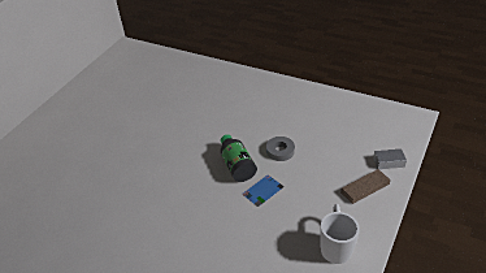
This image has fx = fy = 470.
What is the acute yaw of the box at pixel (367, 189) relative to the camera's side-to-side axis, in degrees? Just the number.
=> 31
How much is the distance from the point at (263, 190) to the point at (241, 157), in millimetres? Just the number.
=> 92
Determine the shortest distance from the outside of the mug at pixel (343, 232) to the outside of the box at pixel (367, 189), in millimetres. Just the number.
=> 64
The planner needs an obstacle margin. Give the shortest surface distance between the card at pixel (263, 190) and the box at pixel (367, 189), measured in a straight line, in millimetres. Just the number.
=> 128
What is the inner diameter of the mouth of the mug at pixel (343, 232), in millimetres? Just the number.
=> 63
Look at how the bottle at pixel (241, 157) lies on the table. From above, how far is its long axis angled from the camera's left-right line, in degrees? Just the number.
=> 67
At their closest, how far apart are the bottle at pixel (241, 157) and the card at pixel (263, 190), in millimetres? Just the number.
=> 17
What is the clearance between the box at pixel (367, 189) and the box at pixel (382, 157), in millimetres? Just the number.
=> 13
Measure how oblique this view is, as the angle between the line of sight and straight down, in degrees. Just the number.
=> 46
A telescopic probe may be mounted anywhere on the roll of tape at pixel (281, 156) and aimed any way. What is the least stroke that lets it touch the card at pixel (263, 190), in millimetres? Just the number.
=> 50
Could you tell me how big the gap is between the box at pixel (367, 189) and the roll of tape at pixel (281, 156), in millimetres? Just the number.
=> 153
